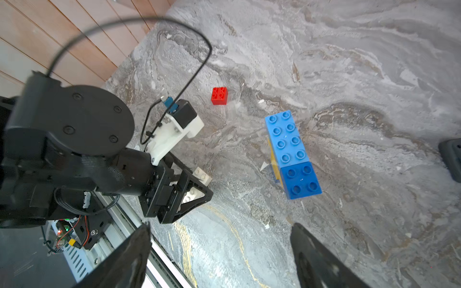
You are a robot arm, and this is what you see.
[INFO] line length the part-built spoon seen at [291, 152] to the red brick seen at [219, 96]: 8.7 inches.
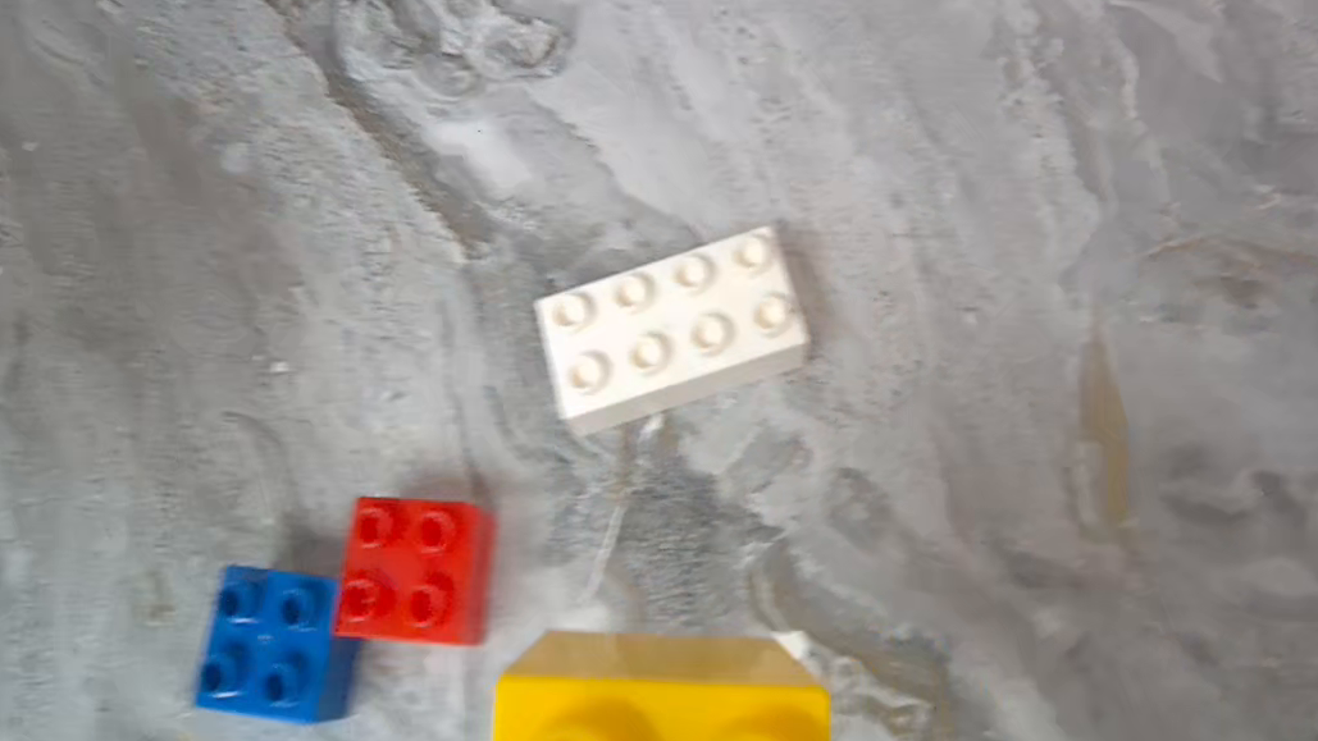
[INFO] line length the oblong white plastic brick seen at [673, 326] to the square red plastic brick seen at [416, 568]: 3.3 inches.
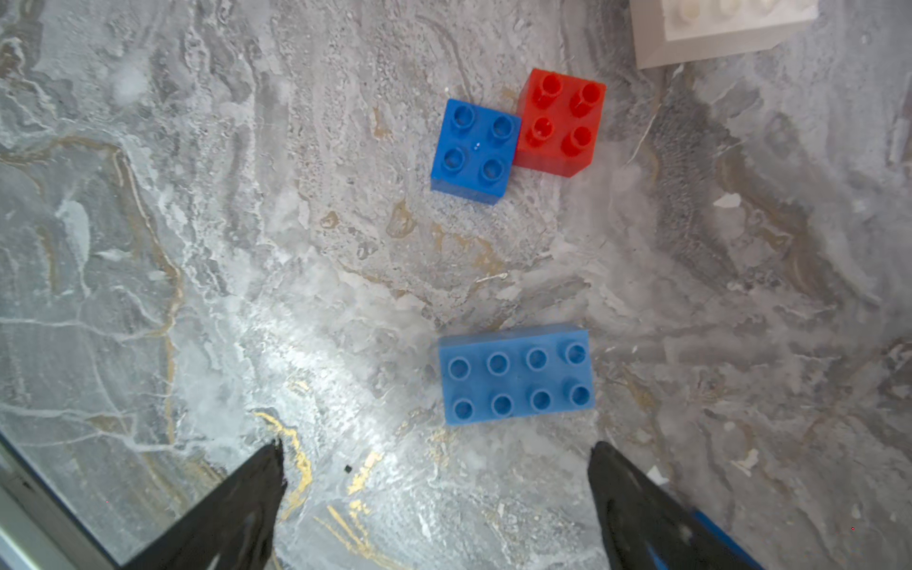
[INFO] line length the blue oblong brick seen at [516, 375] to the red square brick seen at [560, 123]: 3.9 inches.
